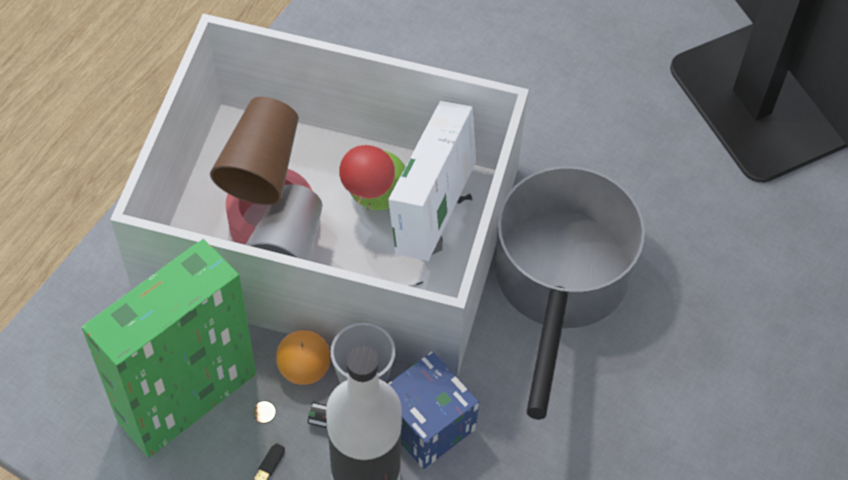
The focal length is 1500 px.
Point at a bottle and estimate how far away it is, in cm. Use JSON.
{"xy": [364, 423], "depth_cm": 147.8}
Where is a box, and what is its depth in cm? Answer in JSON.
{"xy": [173, 347], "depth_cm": 154.0}
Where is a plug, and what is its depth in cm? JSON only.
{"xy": [270, 462], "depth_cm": 167.4}
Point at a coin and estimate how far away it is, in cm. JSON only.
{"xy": [263, 412], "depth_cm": 171.1}
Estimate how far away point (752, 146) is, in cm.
190.5
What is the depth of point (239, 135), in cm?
170.0
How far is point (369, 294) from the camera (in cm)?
162.7
